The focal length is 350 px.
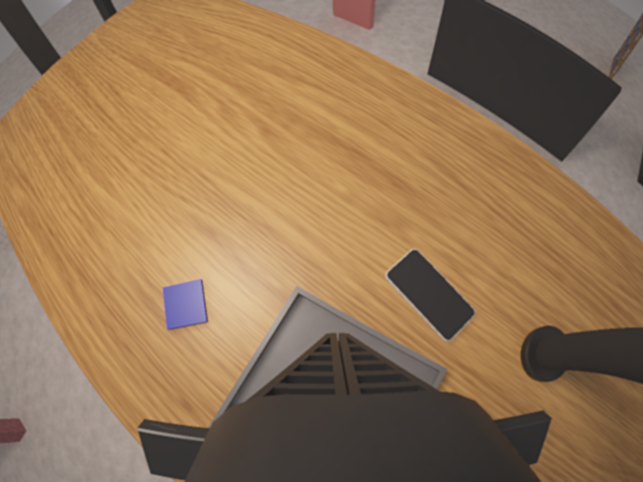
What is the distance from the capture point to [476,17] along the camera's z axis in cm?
129.1

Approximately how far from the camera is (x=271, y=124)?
64.6 cm

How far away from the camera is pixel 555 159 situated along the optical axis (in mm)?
1582

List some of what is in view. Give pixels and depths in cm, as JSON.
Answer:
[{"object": "tile", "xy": [185, 304], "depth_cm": 52.2}, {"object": "phone", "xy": [430, 294], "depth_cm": 50.9}]

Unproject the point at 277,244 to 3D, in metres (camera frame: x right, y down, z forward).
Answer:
(-0.069, 0.006, 0.558)

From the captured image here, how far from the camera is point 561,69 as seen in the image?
1185 millimetres

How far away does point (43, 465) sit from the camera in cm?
113.4

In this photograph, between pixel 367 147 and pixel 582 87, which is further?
pixel 582 87

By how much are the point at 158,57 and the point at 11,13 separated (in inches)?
29.34

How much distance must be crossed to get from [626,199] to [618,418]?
170.4 centimetres

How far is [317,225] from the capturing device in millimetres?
566

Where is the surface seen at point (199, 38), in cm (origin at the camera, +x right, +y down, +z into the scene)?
(-31.3, -51.6, 76.8)

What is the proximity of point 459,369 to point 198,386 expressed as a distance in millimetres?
391

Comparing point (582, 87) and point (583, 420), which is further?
point (582, 87)

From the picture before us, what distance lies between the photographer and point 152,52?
76.6 centimetres

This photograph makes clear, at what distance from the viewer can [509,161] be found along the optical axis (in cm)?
59.5

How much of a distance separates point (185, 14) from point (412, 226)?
0.867m

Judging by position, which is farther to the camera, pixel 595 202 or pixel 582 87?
pixel 582 87
